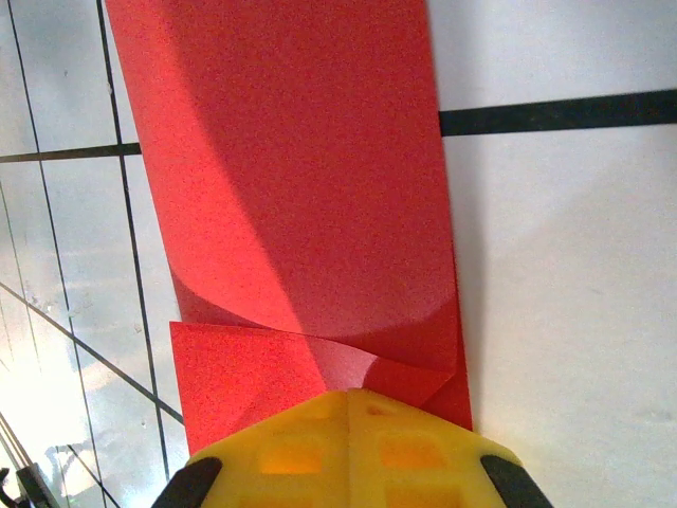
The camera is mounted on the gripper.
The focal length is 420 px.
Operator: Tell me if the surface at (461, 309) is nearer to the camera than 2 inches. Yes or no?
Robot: no
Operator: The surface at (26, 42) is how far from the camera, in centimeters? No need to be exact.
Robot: 19 centimeters
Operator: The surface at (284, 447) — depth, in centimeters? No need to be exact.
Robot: 7 centimeters
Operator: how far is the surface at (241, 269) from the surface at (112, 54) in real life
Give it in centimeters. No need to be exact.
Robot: 9 centimeters
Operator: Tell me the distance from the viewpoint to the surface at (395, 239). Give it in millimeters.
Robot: 76 millimeters
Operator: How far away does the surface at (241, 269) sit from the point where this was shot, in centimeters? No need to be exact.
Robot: 11 centimeters
